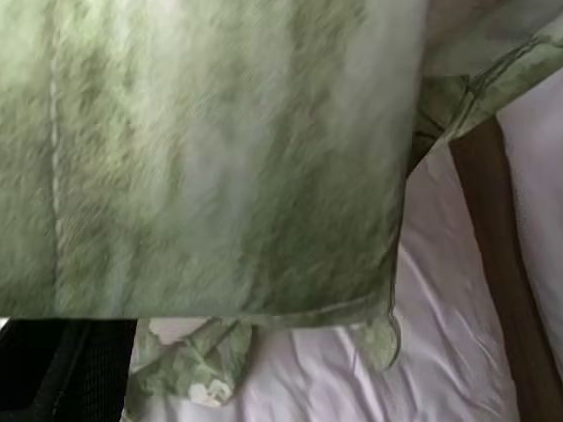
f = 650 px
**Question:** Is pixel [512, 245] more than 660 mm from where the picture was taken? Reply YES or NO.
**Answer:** YES.

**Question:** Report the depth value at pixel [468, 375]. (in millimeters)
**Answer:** 700 mm.

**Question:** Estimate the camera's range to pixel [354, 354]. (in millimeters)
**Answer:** 641 mm.

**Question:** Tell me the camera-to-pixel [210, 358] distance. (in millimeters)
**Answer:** 534 mm.

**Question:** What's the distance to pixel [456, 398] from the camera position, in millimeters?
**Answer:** 682 mm.

